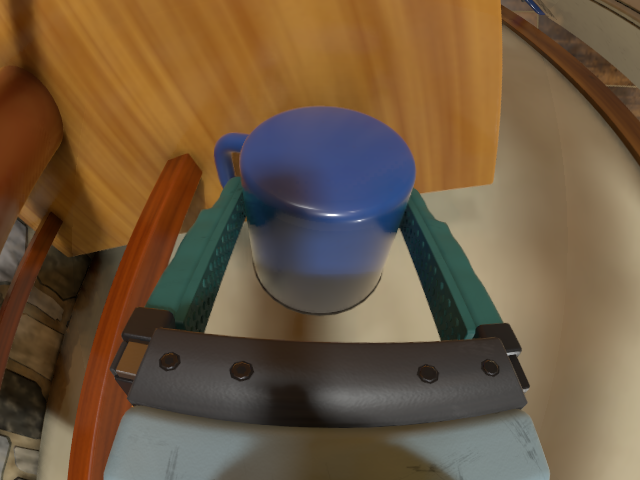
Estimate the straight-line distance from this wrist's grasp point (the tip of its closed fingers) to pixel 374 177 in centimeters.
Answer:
5.3

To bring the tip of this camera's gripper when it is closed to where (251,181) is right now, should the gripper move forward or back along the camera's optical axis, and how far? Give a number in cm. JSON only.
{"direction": "back", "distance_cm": 5.1}

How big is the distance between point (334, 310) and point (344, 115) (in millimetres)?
101

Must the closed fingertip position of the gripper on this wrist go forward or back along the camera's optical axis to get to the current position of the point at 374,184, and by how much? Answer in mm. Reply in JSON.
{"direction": "back", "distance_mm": 51}

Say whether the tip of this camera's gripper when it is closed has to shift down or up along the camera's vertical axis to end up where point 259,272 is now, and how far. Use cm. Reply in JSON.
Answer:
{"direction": "down", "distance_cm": 4.2}

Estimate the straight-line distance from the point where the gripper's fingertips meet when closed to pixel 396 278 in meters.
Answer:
0.14

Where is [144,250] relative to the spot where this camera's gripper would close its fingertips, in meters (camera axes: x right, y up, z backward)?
(-0.111, -0.031, -0.009)

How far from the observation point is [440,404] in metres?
0.05

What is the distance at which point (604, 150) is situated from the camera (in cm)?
26.7

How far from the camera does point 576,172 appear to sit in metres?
0.27

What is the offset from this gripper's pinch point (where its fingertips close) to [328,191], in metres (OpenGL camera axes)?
(0.001, -0.007, 0.055)

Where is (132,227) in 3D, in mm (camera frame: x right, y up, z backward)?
(-215, 14, -318)

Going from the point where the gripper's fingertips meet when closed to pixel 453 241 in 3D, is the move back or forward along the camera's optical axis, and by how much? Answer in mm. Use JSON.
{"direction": "back", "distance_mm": 48}

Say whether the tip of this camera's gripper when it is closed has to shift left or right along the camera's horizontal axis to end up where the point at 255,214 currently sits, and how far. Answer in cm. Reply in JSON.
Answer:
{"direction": "left", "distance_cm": 2.8}

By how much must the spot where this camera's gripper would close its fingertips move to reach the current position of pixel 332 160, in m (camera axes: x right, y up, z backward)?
(0.003, 0.007, 0.045)

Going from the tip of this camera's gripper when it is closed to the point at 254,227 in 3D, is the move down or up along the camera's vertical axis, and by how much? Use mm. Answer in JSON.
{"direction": "down", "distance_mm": 19}

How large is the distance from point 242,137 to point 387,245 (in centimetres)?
8.9

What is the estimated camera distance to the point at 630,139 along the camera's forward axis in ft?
0.81

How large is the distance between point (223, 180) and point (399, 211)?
11.3cm

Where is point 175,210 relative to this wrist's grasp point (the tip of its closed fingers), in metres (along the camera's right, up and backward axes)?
(-0.104, -0.003, -0.041)
